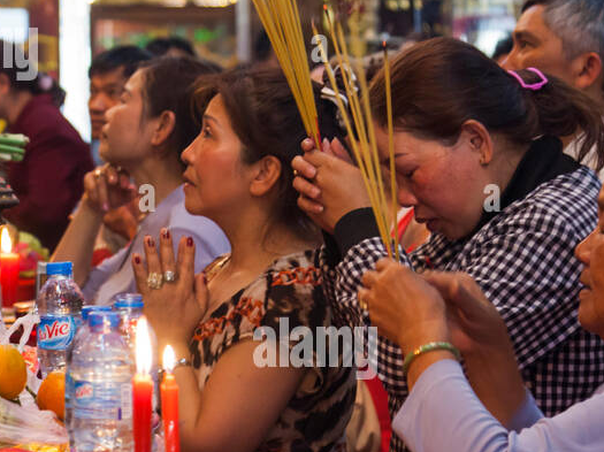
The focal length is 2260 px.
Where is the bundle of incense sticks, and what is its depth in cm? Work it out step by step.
Position in the image: (364, 125)
Endpoints: (328, 9), (394, 254)
Span in pixels = √((394 - 328)² + (254 - 9)²) = 254 px
Actual span ≈ 32.6 cm
Depth = focal length · actual span / span in pixels = 2260 · 32.6 / 254 = 290.1 cm
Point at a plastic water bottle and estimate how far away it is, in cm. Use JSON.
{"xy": [99, 418], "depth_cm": 253.0}
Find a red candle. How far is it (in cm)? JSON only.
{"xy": [140, 439], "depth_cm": 208.6}
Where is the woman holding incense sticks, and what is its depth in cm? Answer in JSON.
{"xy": [473, 231], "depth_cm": 334.5}
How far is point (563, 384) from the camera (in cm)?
322.6
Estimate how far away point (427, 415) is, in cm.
273.7
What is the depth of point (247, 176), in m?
3.563
